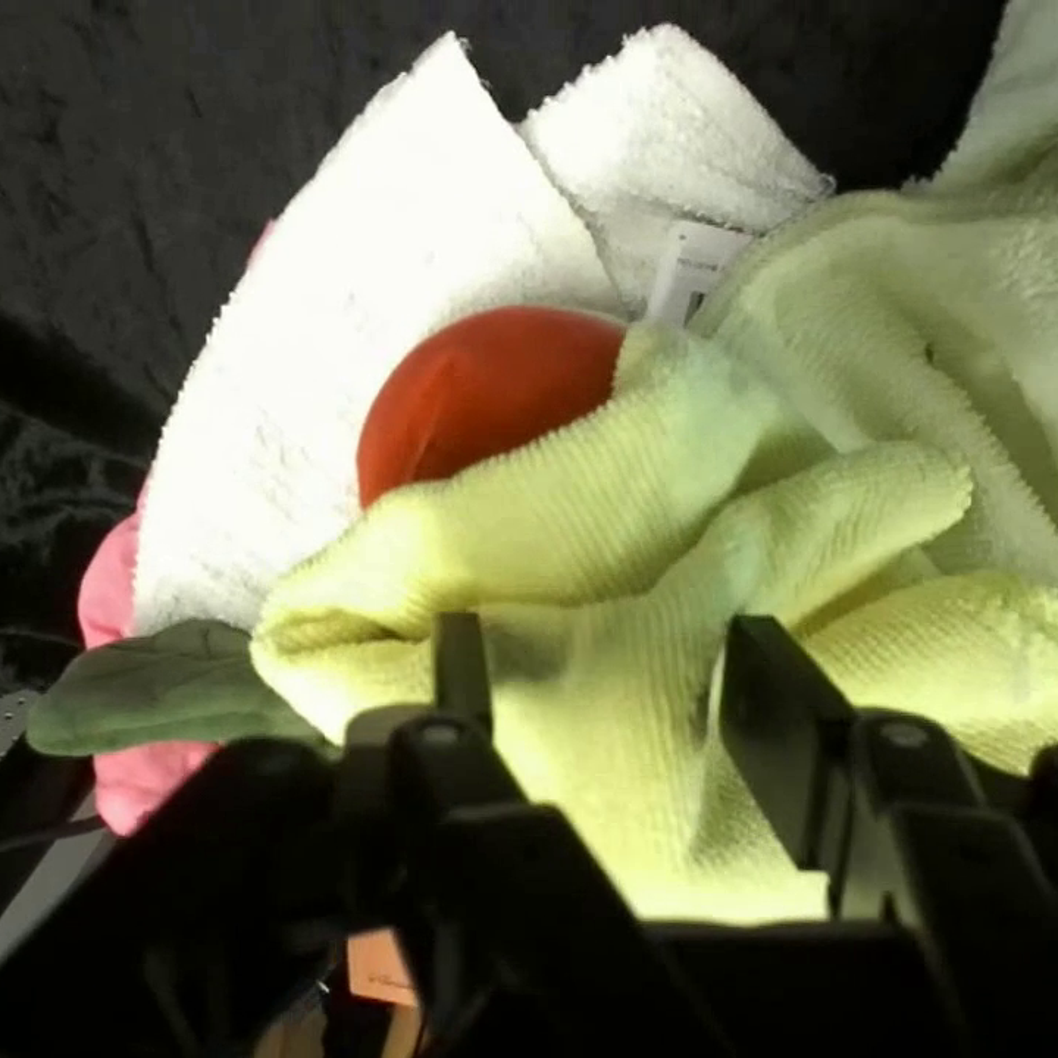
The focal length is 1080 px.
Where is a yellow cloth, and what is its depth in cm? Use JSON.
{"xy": [678, 516], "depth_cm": 18.1}
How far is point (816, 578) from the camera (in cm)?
18.1
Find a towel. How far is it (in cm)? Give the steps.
Location: (456, 218)
Edge pixels: (155, 477), (710, 57)
Apparent size = √((710 - 155)² + (477 - 57)²) = 696 px
Physical size ≈ 17.1 cm
Distance = focal length × physical size / apparent size = 1080 × 17.1 / 696 = 26.5 cm
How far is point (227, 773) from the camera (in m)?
0.116
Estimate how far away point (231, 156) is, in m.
0.290
